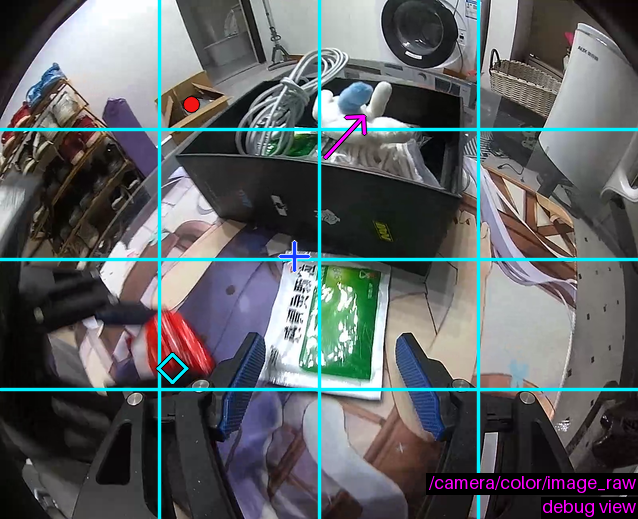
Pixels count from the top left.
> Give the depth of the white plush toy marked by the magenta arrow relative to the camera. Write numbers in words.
eleven centimetres
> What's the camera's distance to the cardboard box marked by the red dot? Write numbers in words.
eighty-three centimetres
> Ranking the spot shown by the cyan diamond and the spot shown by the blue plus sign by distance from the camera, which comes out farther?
the spot shown by the blue plus sign
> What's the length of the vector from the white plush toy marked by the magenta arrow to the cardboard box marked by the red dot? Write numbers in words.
one hundred twenty-six centimetres
